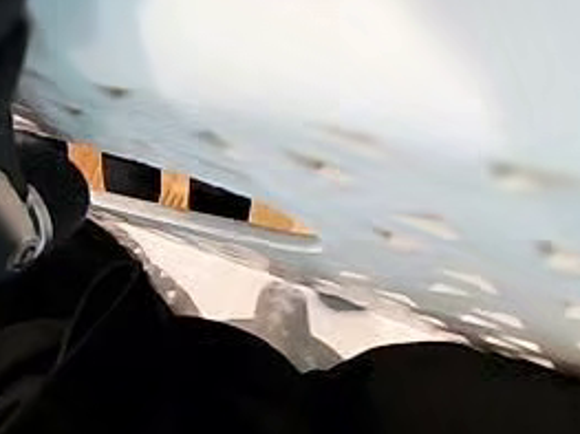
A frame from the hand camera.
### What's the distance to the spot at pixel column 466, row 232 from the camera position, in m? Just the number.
0.074

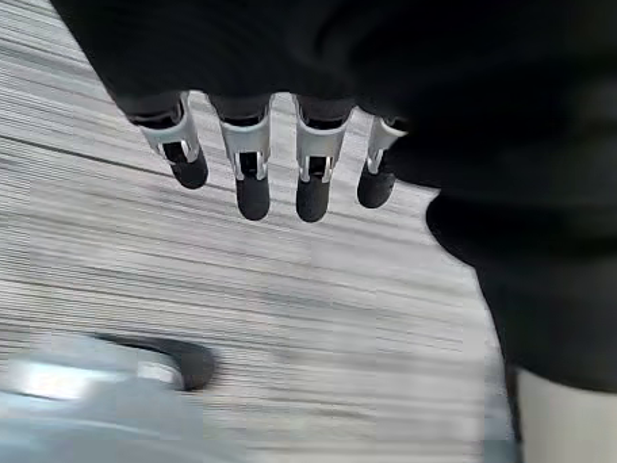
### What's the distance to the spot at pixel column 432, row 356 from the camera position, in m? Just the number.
0.603

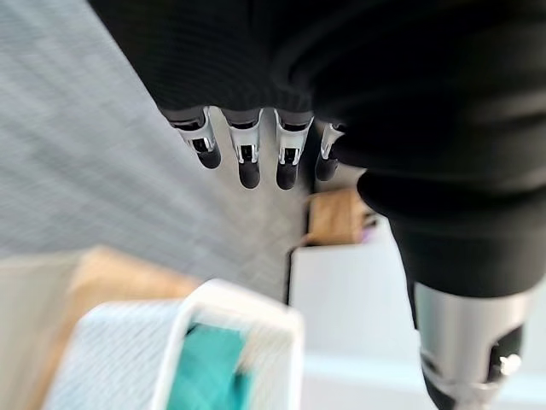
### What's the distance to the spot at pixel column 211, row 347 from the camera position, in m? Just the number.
0.323

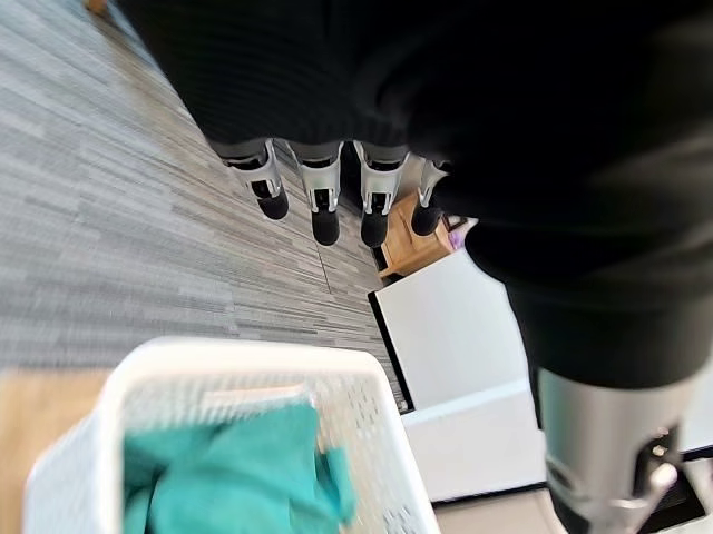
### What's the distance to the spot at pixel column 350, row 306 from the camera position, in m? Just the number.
1.402

